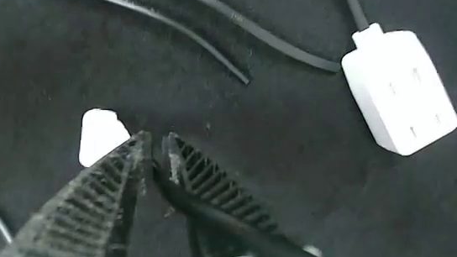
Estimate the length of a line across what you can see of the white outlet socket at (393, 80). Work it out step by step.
Actual size ≈ 5.7 cm
Endpoints: (367, 27), (426, 146)
Apparent size = √((426 − 367)² + (146 − 27)²) = 133 px
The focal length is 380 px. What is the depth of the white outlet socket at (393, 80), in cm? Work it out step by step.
Distance = focal length × actual size ÷ apparent size = 380 × 5.7 ÷ 133 = 16.3 cm
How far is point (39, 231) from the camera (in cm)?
8.8
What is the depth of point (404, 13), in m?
0.171
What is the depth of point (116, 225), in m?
0.093
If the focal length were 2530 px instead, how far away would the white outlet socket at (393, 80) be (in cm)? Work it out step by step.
Distance = focal length × actual size ÷ apparent size = 2530 × 5.7 ÷ 133 = 108.4 cm
